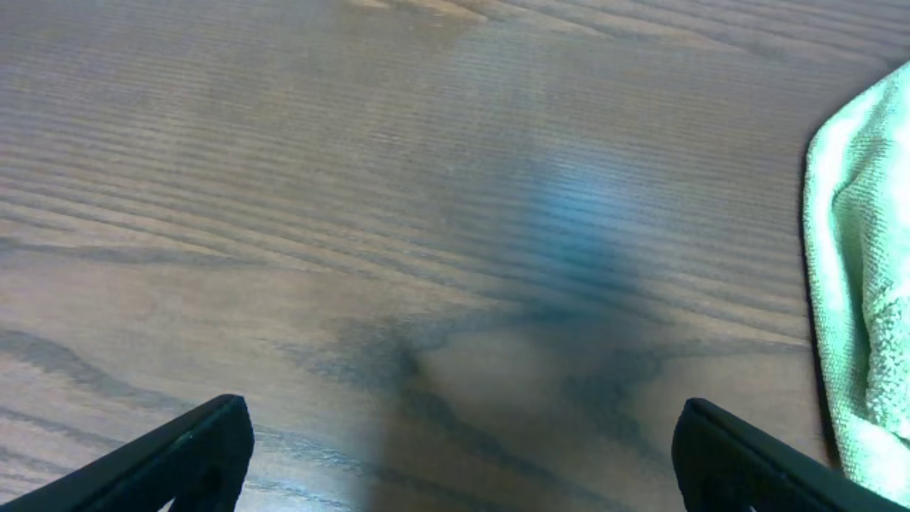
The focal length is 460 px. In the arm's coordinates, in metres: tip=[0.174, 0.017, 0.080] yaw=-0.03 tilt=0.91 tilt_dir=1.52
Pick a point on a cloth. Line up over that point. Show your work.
Cloth: pixel (858, 169)
Spot straight below the gripper: (448, 450)
Error right in the image: about 0.202 m
Error up in the image: about 0.129 m
Image right, in the arm's axes = (cos(yaw), sin(yaw)) = (cos(-0.03), sin(-0.03)) = (1.000, -0.030)
Image up, in the arm's axes = (-sin(yaw), cos(yaw)) = (0.030, 1.000)
Move = error right * image right + error up * image up = 0.202 * (1.000, -0.030) + 0.129 * (0.030, 1.000) = (0.206, 0.123) m
Target = tip + move = (0.174, 0.017) + (0.206, 0.123) = (0.380, 0.140) m
Distance to move = sqrt(0.206^2 + 0.123^2) = 0.240 m
Lined up already (within 0.02 m)? 0.240 >= 0.02, so no
